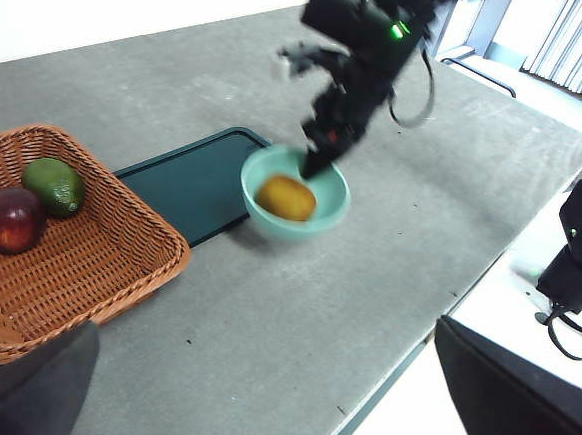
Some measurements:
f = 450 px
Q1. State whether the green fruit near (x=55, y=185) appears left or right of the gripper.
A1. left

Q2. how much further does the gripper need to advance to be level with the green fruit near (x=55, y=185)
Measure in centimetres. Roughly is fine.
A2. 37 centimetres

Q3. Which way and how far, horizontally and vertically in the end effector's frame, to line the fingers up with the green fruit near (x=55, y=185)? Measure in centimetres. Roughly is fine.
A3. 23 centimetres left, then 7 centimetres down

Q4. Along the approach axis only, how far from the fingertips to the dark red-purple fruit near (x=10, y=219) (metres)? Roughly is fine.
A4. 0.32 metres

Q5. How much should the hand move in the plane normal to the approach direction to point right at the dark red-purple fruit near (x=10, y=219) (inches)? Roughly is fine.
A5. 10 inches left, then 3 inches down

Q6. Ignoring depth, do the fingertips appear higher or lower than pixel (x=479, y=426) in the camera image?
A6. higher

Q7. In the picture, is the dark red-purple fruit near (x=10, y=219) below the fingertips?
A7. no

